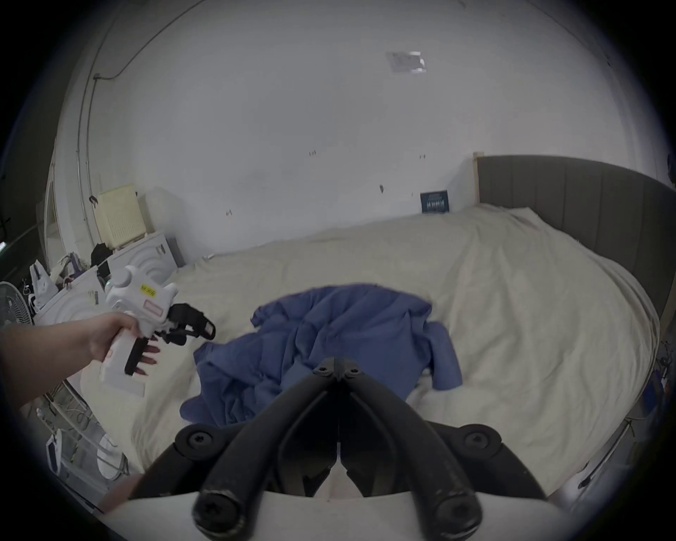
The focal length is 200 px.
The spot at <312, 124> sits ninety-two centimetres from the camera.
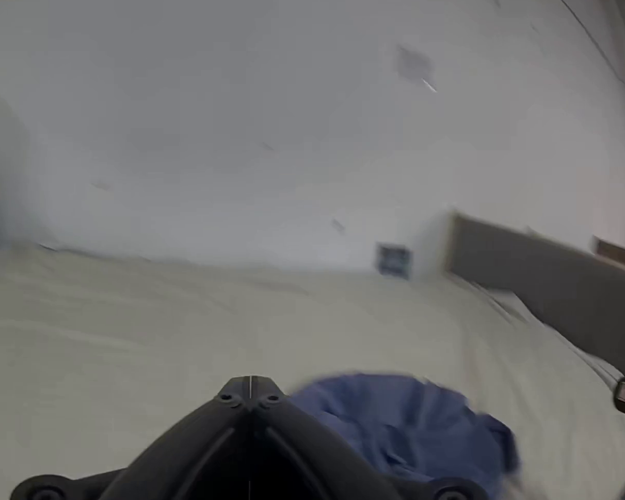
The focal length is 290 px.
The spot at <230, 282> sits ninety-three centimetres from the camera.
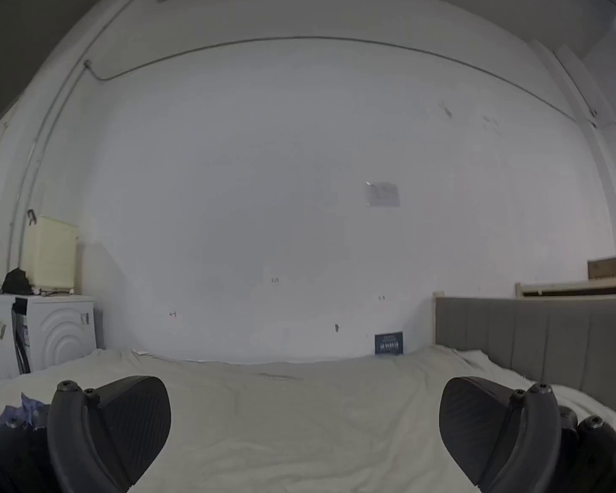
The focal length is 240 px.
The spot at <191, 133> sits one hundred fifty-one centimetres from the camera.
